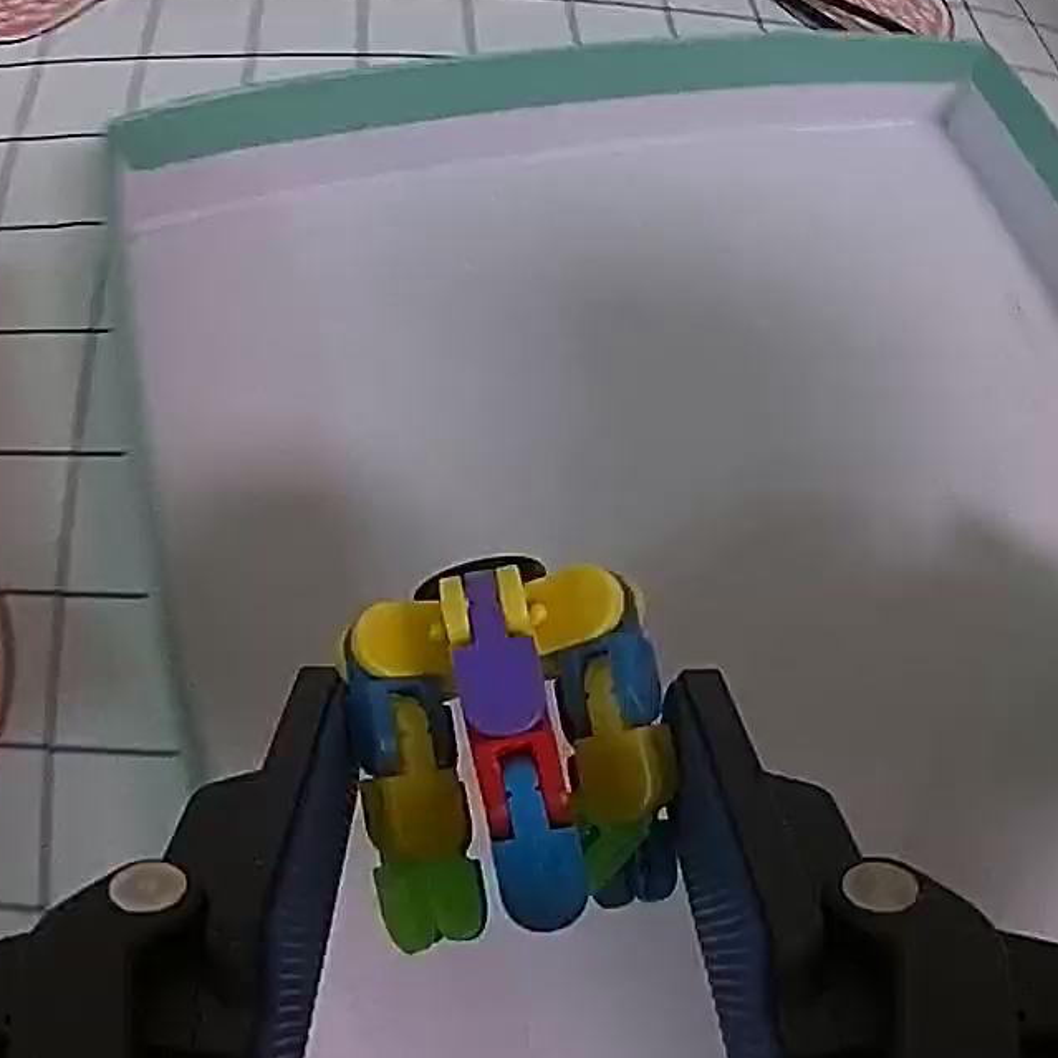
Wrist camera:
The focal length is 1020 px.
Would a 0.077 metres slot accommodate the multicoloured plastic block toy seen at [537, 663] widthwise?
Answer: Yes
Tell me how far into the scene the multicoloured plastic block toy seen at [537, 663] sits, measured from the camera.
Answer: 10.3 centimetres
